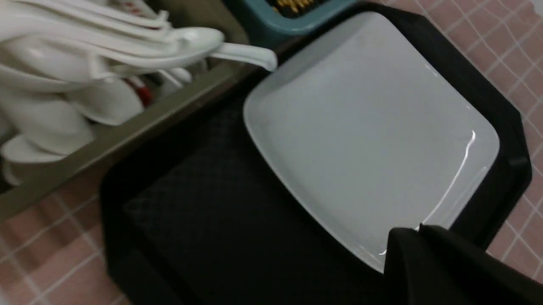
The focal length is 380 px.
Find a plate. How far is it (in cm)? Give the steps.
Position in the image: (378, 145)
Opposite edges: (291, 58), (452, 222)
Size in the image = √((452 - 291)² + (222 - 58)²) = 230 px
True size ≈ 23.7 cm
Distance = focal length · true size / size in the image = 380 · 23.7 / 230 = 39.2 cm
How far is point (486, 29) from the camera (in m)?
0.52
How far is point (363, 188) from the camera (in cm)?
38.0
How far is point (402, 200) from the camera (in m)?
0.39
